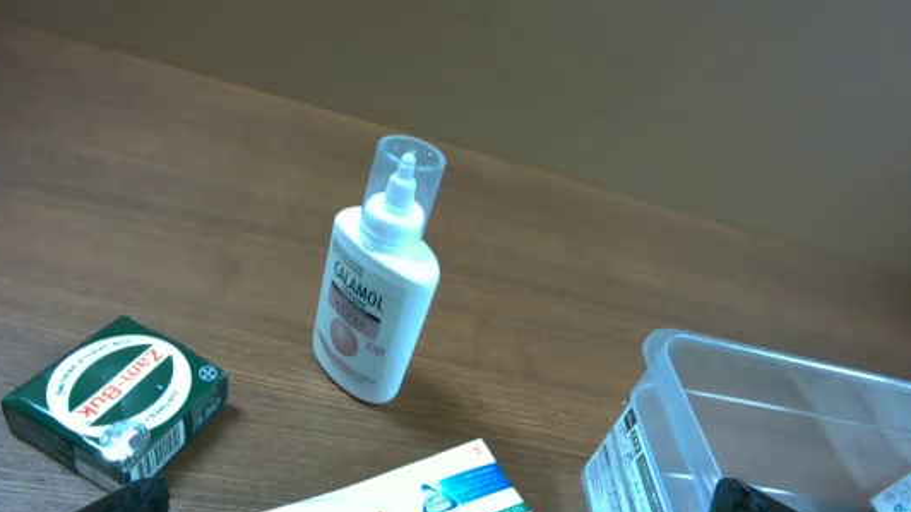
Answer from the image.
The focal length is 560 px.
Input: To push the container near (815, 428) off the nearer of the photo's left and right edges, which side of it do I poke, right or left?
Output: left
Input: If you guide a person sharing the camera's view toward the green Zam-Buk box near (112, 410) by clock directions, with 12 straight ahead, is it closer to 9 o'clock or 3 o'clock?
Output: 9 o'clock
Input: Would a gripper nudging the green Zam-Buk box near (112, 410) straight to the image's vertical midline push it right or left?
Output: right
